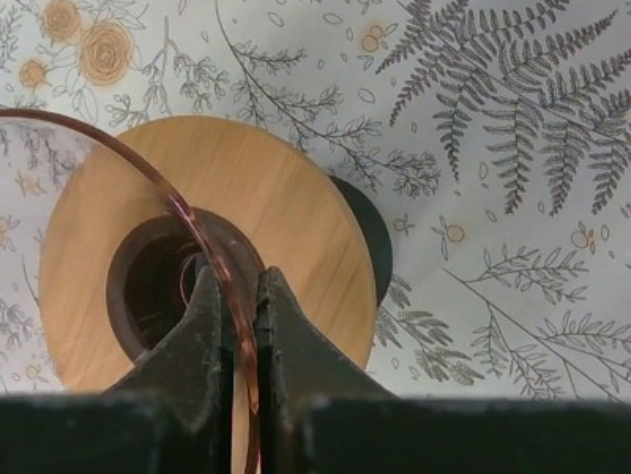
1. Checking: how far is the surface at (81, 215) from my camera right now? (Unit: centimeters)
18.7 centimeters
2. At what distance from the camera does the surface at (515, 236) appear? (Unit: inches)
12.1 inches
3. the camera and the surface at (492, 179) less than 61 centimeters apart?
yep
